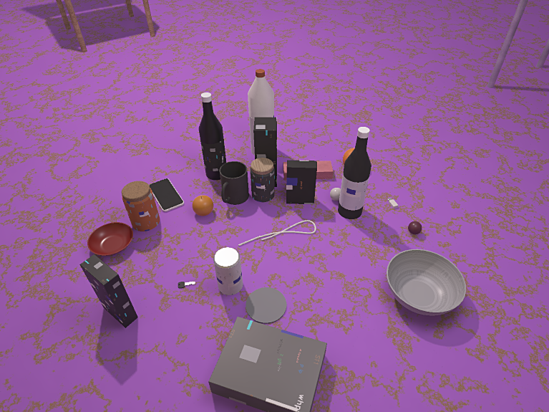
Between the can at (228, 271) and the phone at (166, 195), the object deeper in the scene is the phone.
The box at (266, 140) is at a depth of 123 cm.
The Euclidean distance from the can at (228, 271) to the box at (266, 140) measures 45 cm.
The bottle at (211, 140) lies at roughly 128 cm from the camera.
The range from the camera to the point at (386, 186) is 136 cm.
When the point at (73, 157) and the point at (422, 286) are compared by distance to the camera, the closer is the point at (422, 286).
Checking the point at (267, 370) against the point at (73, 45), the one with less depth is the point at (267, 370).
